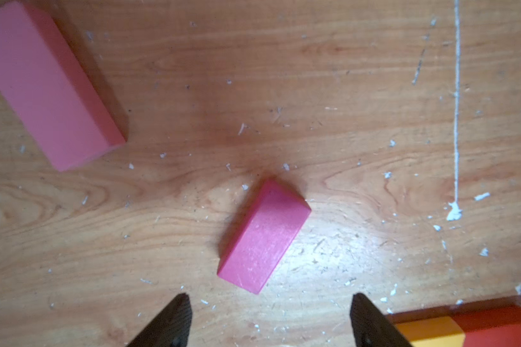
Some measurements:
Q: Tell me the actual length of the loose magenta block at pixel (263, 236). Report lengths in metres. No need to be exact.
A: 0.06 m
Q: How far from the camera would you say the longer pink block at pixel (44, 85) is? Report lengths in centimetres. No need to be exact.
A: 9 cm
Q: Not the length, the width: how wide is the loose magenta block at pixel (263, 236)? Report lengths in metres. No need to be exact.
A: 0.03 m
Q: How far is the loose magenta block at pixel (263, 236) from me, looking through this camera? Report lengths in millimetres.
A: 120 mm
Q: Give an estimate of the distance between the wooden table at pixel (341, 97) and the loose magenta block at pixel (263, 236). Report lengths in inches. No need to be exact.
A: 3 in
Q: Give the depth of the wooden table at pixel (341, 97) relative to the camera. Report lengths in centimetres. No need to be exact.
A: 12 cm
